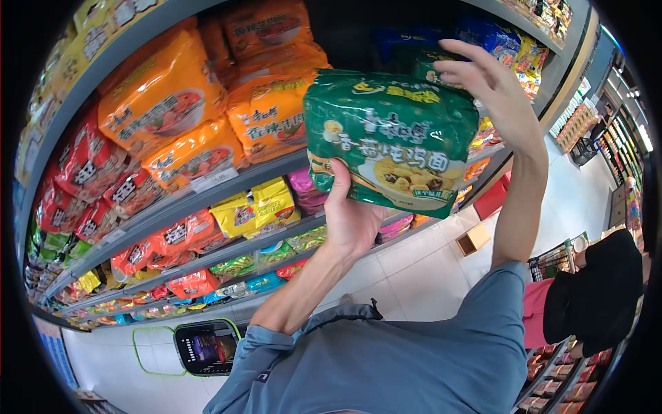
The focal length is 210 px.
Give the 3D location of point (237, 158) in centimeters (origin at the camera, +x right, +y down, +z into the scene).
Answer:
(-18.8, -8.6, 36.3)

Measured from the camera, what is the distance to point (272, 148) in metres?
0.38

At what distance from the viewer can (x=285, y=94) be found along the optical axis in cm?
30.8

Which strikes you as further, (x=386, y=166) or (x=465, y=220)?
(x=465, y=220)

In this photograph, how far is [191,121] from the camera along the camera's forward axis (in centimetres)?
25.8

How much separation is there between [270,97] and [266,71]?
0.326ft

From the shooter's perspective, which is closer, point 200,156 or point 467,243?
point 200,156

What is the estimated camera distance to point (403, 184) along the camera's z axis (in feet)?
0.76

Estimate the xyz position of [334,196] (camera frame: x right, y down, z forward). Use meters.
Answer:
(-0.002, -0.008, 0.255)

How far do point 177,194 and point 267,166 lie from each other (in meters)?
0.21

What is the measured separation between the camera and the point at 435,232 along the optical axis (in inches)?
63.01

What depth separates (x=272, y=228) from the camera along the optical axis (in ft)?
2.08

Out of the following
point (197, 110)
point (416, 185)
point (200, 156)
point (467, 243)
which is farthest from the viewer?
point (467, 243)

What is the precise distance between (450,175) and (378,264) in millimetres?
1404

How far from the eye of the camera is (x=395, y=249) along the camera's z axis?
60.78 inches

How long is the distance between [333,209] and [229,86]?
0.31 meters

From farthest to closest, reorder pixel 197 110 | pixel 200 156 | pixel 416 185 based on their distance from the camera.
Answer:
pixel 200 156 > pixel 197 110 > pixel 416 185

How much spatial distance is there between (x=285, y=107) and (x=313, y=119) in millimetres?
121

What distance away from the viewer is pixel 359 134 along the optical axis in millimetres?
209

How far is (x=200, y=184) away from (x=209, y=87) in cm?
21.0

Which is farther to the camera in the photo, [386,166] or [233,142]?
[233,142]

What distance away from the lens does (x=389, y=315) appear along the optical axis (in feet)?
4.48

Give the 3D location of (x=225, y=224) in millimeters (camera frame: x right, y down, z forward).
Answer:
(-257, 48, 441)
